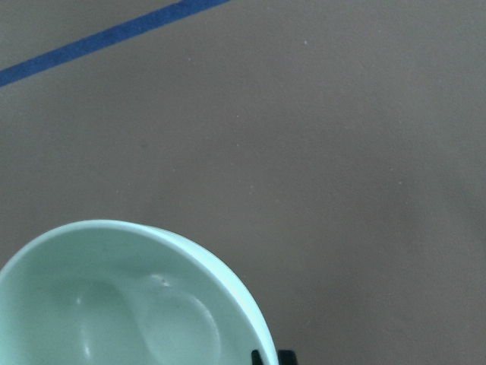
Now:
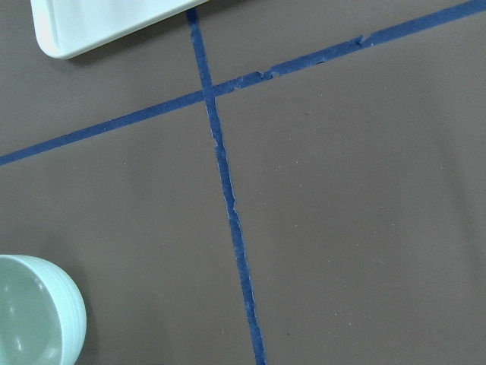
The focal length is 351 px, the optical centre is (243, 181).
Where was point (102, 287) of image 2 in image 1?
[269, 278]
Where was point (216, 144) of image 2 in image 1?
out of view
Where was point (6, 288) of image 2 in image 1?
[71, 295]
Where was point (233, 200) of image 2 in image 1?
out of view
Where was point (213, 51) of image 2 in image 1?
out of view
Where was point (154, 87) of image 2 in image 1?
out of view
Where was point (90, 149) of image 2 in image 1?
[231, 23]
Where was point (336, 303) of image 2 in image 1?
out of view
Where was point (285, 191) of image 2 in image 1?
out of view
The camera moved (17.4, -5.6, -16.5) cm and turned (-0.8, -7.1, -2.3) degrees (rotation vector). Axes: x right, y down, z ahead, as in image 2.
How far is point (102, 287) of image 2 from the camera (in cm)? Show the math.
Match in image 1: (269, 278)
Lens distortion: small
Corrected for the turn = (269, 278) rotated by (0.8, 7.1, 2.3) degrees = (309, 276)
Shift in x = 309 - 102 = 207 px
Pixels from centre = 309 - 243 = 66 px
Depth = (focal length * move right - pixels from centre * move ahead) / shift = (351 * 17.4 - 66 * (-16.5)) / 207 = (6107.4 - (-1089)) / 207 = 7196.4 / 207 = 34.8 cm
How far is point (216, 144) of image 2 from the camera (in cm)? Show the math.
Match in image 1: out of view, so can't triangulate
Estimated depth ≈ 30.9 cm
